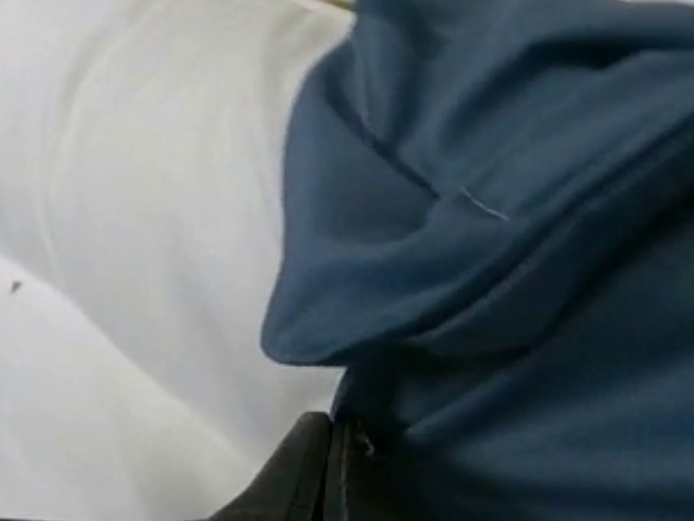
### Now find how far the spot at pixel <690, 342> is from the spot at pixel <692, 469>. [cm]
2.3 centimeters

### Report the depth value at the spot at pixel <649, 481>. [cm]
15.6 centimeters

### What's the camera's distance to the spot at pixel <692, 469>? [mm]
155 millimeters

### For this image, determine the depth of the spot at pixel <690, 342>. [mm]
158 millimeters

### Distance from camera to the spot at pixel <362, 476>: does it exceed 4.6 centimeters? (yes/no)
yes

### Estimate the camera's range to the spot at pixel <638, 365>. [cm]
16.0 centimeters

